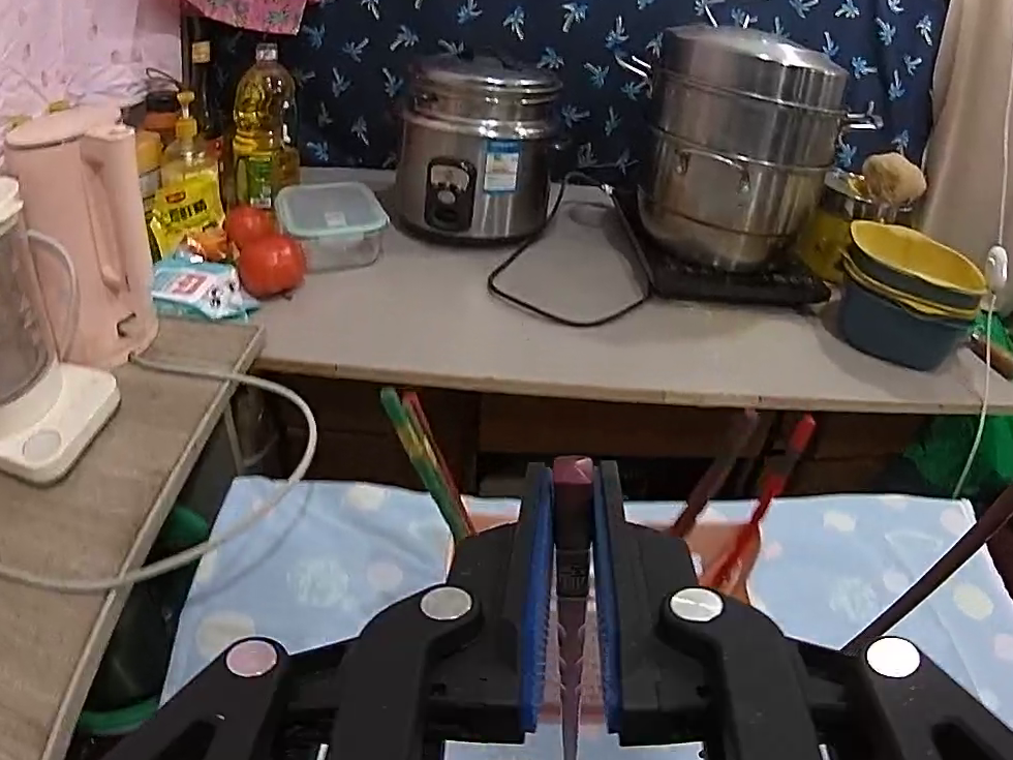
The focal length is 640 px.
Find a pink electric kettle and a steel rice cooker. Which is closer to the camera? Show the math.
Pink electric kettle: at (79, 222), depth ≈ 44.6 cm
Steel rice cooker: at (479, 159), depth ≈ 86.1 cm
Compare the depths: 44.6 < 86.1
Answer: pink electric kettle
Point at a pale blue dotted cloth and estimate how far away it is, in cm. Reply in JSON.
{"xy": [321, 554], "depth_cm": 47.0}
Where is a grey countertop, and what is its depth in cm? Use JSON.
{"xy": [673, 357], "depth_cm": 76.3}
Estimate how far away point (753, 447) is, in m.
0.923
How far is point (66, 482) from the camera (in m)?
0.391
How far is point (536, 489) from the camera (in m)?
0.111
